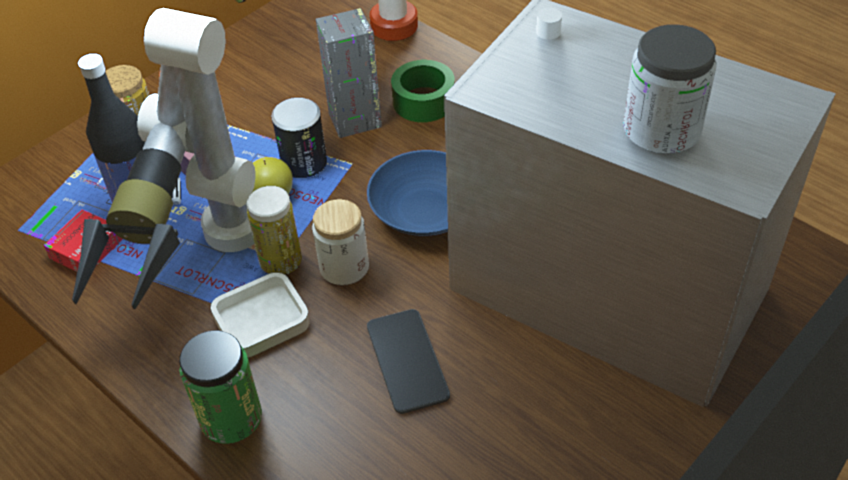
### How far back from the lens is the roll of tape seen at (420, 78) in metres?
1.74 metres

### How wide is the jar seen at (670, 88) from the gripper's point of view in metres?
0.08 metres

### How far is the jar seen at (670, 88) from where the picture was taken in metres?
1.04 metres

